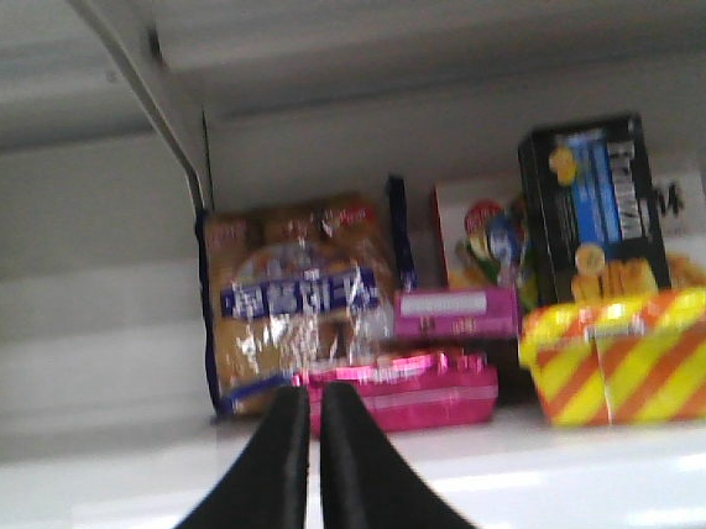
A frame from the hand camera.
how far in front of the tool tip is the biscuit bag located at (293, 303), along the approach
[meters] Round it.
0.39
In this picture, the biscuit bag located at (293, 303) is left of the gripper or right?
left
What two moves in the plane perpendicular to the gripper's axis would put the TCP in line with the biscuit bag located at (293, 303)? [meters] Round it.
left by 0.01 and down by 0.14
